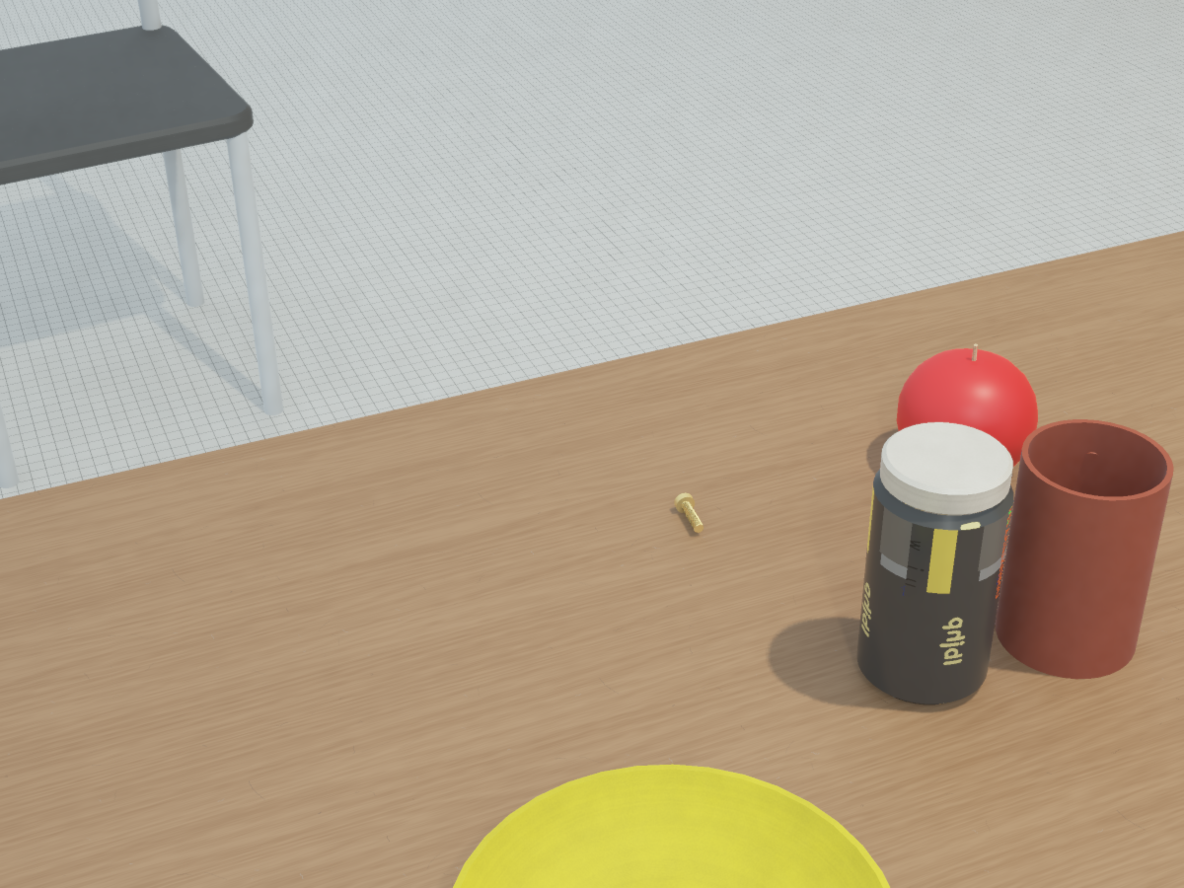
The depth of the bolt near 687,508 is 975mm.
The depth of the jar near 934,562 is 788mm.
The depth of the point at 243,699 is 854mm.
The depth of the mug near 1081,547 is 815mm.
The depth of the point at 820,363 is 1129mm.
